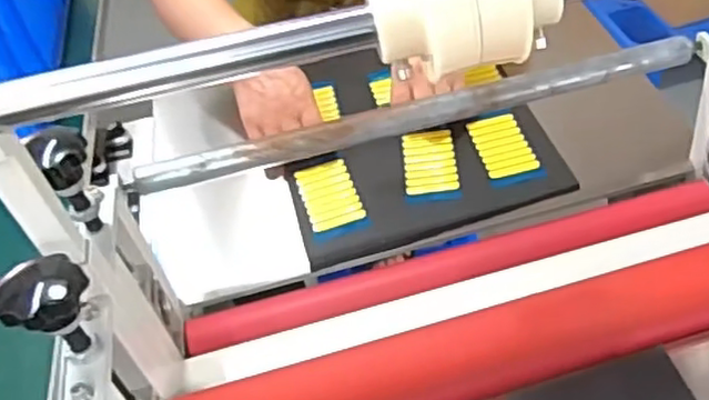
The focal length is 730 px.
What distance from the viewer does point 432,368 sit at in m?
0.572

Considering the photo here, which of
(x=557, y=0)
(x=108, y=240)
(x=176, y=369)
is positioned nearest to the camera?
(x=557, y=0)

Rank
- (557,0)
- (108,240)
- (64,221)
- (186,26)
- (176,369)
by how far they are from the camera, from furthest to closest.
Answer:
(186,26) → (176,369) → (108,240) → (64,221) → (557,0)

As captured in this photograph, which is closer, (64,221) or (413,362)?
(64,221)

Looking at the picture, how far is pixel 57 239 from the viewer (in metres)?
0.475

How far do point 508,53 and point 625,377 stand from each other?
0.256m

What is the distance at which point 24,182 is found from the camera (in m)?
0.445

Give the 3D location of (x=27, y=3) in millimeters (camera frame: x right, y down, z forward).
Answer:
(-344, -208, 851)

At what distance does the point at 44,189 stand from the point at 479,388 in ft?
1.124

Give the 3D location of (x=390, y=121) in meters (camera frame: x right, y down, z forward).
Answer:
(0.032, -0.066, 0.620)

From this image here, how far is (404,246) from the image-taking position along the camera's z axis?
2.251 ft

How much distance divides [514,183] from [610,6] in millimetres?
1379

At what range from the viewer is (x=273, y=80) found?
2.449 feet

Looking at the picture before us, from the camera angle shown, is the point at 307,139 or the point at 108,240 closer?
the point at 108,240

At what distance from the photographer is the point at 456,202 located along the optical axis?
708 millimetres

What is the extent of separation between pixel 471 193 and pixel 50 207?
1.265 ft

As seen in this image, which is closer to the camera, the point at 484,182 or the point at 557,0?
the point at 557,0

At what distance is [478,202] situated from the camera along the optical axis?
0.705 metres

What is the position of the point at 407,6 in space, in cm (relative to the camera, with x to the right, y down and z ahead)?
(3.0, -10.5, 39.9)

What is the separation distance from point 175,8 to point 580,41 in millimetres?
494

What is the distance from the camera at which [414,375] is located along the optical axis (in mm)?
570

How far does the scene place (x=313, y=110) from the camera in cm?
74.9

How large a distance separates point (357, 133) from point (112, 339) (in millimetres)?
250
